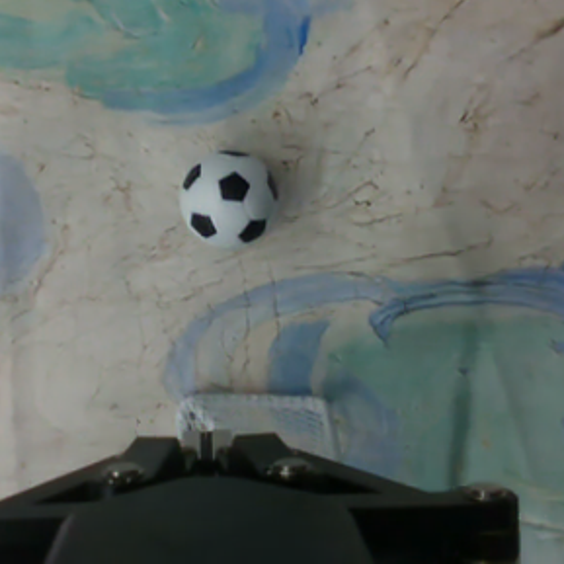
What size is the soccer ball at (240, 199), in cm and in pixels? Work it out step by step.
Physical size ≈ 3.3 cm
Opposite edges: (180, 199), (276, 199)
Apparent size = 276 − 180 = 96 px
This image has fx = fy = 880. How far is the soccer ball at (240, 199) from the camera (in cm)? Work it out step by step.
Distance from the camera = focal length × physical size / apparent size = 880 × 3.3 / 96 = 30.2 cm
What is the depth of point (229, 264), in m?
0.33
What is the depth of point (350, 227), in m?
0.33
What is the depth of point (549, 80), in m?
0.31
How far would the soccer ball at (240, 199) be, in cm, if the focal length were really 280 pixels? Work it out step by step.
Distance from the camera = focal length × physical size / apparent size = 280 × 3.3 / 96 = 9.6 cm
